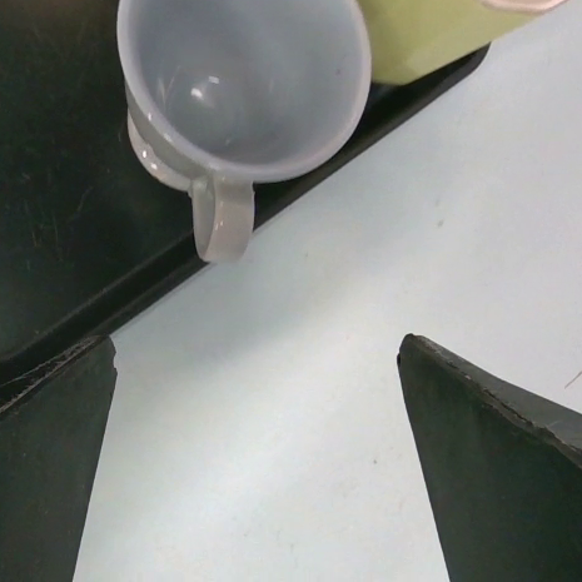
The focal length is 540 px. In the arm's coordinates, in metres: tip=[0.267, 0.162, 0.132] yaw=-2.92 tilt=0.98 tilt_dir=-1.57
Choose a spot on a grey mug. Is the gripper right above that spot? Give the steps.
Grey mug: pixel (243, 70)
Where the gripper would land: (181, 332)
Error right in the picture ≈ 0.019 m
Error up in the picture ≈ 0.115 m
Picture right, in the arm's axes = (cos(yaw), sin(yaw)) = (cos(-2.92), sin(-2.92)) = (-0.976, -0.220)
Picture up, in the arm's axes = (-sin(yaw), cos(yaw)) = (0.220, -0.976)
Move = error right * picture right + error up * picture up = 0.019 * (-0.976, -0.220) + 0.115 * (0.220, -0.976) = (0.007, -0.116) m
Target = tip + move = (0.267, 0.162) + (0.007, -0.116) = (0.274, 0.046) m
Length of the move = sqrt(0.007^2 + (-0.116)^2) = 0.116 m
Lined up (within 0.02 m)? 0.116 >= 0.02, so no
